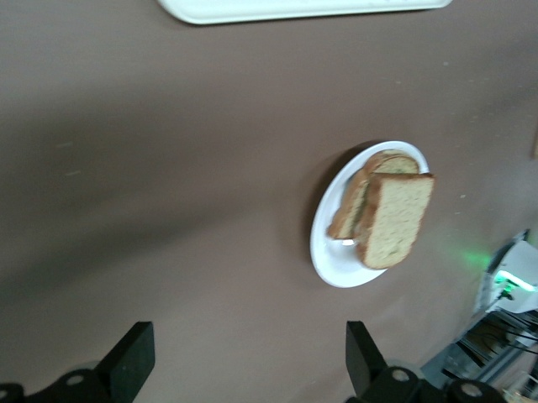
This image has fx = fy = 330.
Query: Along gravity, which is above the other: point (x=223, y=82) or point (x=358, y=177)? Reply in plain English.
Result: The one that's higher is point (x=358, y=177).
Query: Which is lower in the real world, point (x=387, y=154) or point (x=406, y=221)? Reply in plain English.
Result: The one that's lower is point (x=387, y=154).
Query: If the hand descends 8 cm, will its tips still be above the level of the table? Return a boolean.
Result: True
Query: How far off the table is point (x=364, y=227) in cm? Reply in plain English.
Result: Relative to the table, the height of point (x=364, y=227) is 4 cm.
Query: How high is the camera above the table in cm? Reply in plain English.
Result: The camera is 31 cm above the table.
